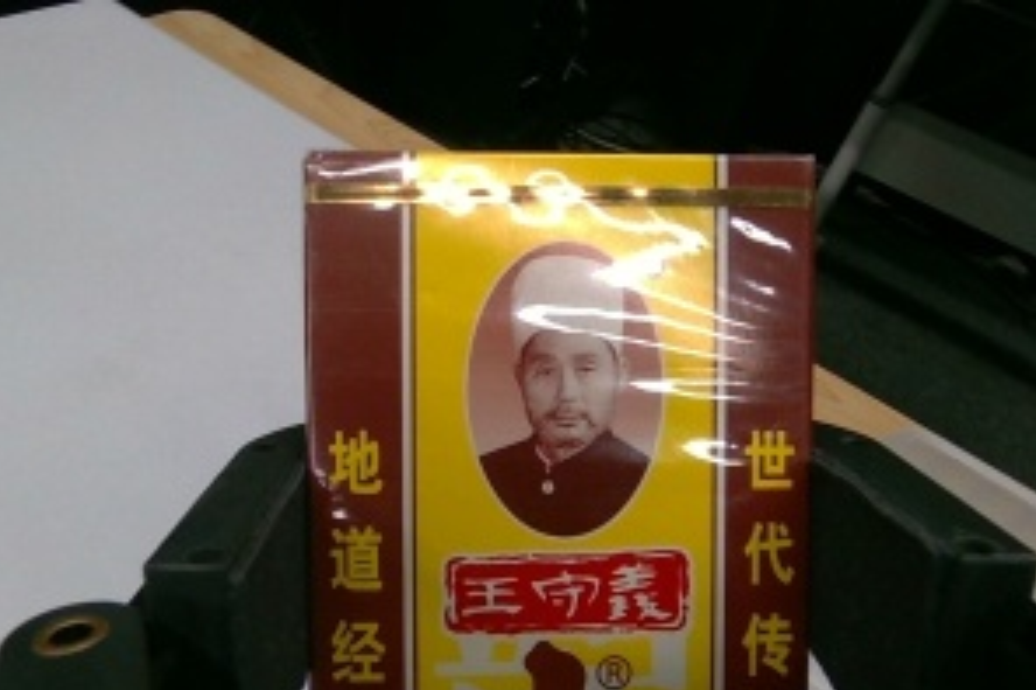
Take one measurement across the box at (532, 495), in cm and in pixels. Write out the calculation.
Real size ≈ 5.6 cm
Endpoints: (313, 495), (806, 495)
Size in the image = 806 - 313 = 493 px
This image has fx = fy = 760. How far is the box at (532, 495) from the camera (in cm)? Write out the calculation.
Depth = focal length × real size / size in the image = 760 × 5.6 / 493 = 8.6 cm
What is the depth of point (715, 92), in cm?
170.2
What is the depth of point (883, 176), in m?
1.48
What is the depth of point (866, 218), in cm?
186.0
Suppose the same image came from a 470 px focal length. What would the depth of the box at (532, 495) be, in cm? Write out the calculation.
Depth = focal length × real size / size in the image = 470 × 5.6 / 493 = 5.3 cm
